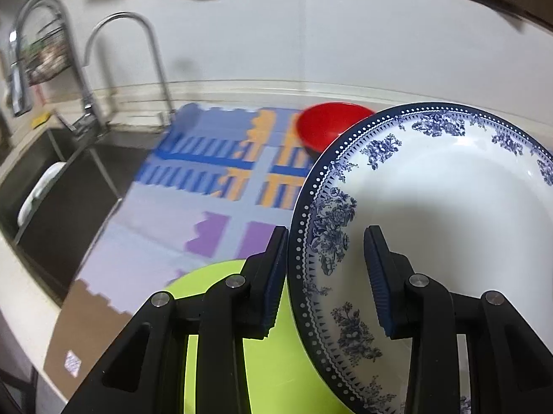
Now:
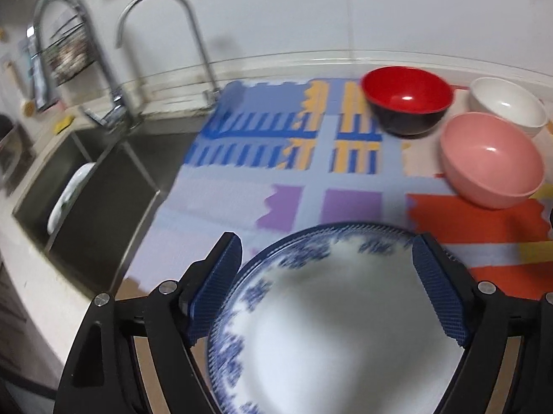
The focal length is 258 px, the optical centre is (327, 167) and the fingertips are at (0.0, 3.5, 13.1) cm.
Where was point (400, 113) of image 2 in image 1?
[322, 153]
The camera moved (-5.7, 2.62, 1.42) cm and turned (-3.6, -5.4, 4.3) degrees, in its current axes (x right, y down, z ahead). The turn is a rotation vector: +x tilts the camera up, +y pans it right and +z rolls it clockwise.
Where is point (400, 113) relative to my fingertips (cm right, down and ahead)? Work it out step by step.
In image 1: (322, 153)
Lens distortion: small
With the camera's turn undone = (322, 153) rotated by (3.6, 5.4, -4.3) degrees = (345, 136)
Shift in x = 345 - 400 = -55 px
Pixels from centre = 345 - 327 = 18 px
Depth = (focal length * move right - pixels from centre * move ahead) / shift = (258 * (-5.7) - 18 * 1.42) / (-55) = (-1470.6 - 25.56) / (-55) = -1496.16 / (-55) = 27.2 cm
Right of the camera ≈ 8.1 cm
Down from the camera ≈ -6.0 cm
Offset = (right, down, depth) - fingertips = (8.1, -6.0, 27.2) - (0.0, 3.5, 13.1) = (8.1, -9.5, 14.1) cm
Would the fingertips close on that exact spot? no
